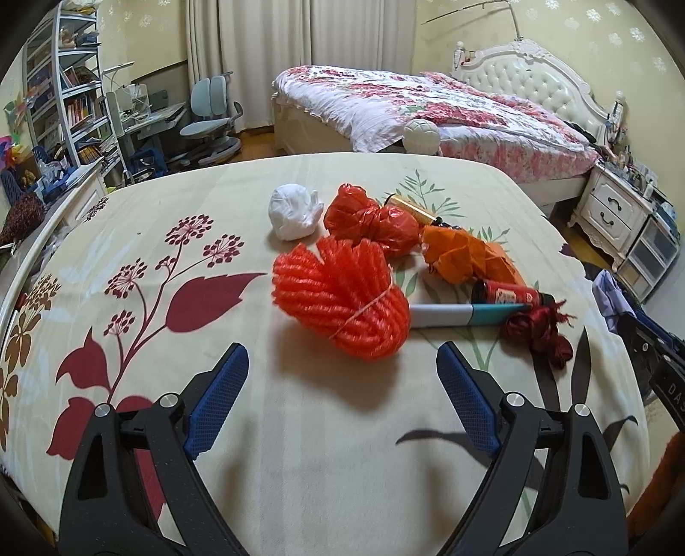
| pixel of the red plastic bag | (368, 218) |
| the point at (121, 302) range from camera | 0.172 meters |
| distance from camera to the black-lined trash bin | not in the image |
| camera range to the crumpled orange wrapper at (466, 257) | 0.160 meters |
